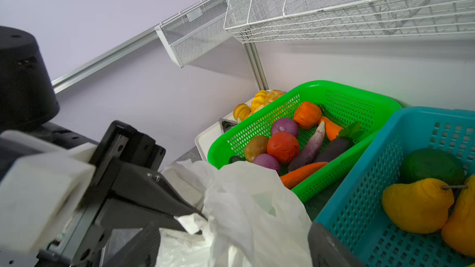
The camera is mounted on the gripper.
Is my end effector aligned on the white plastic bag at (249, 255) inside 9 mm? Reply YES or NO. NO
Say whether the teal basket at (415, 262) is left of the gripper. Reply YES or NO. NO
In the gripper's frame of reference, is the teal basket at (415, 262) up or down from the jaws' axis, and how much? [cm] down: 17.2 cm
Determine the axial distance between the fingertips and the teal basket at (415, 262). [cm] 7.6 cm
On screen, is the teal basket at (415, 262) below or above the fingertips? below
